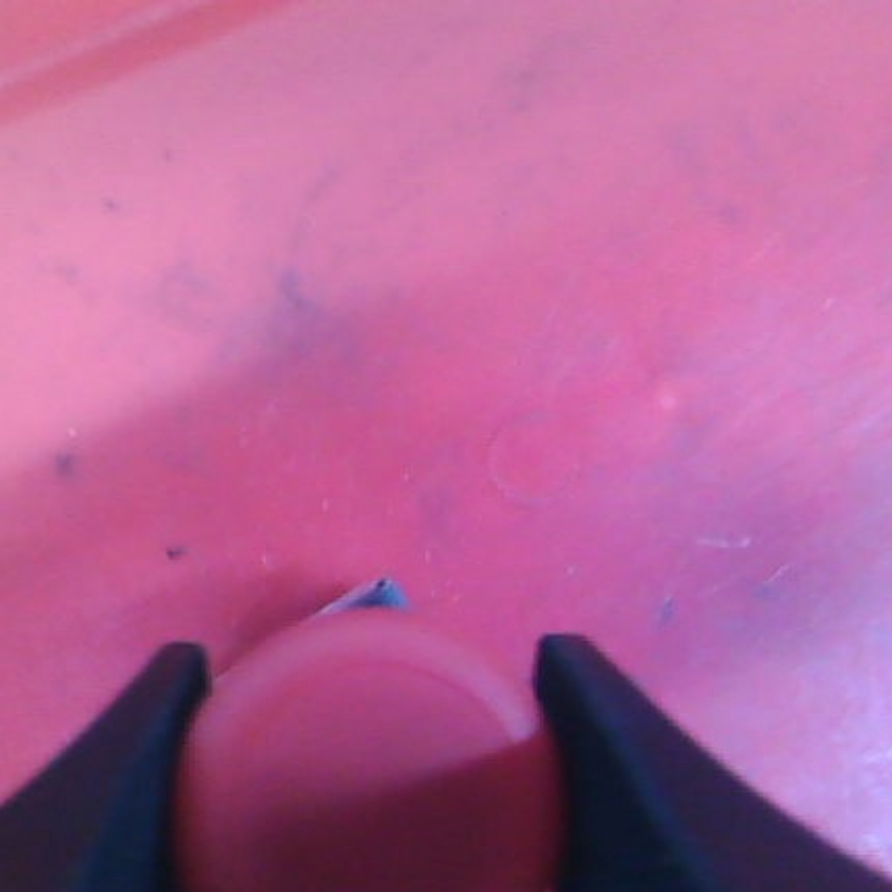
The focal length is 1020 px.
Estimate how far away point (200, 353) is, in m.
0.20
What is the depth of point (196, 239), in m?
0.20
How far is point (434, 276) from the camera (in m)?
0.20
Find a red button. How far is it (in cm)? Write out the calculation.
Location: (368, 783)
Edge pixels: (177, 802), (559, 802)
Size in the image = 559 - 177 = 382 px
Real size ≈ 3.7 cm
Distance from the camera = focal length * real size / size in the image = 1020 * 3.7 / 382 = 9.9 cm
